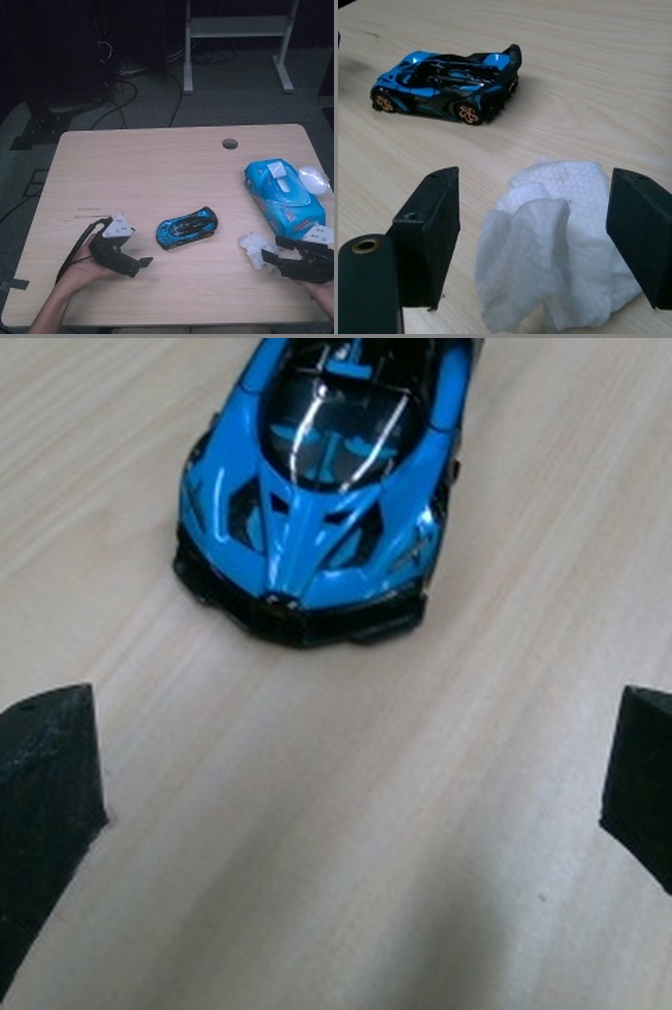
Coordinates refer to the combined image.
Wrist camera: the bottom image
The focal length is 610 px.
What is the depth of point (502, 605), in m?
0.16
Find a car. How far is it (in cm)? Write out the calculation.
Location: (323, 493)
Opposite edges: (186, 463), (446, 502)
Span in the image = √((446 - 186)² + (502 - 463)²) = 263 px
Real span ≈ 6.6 cm
Depth = focal length × real span / span in the image = 610 × 6.6 / 263 = 15.3 cm
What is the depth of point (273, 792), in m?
0.14
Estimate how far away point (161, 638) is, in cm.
15.6
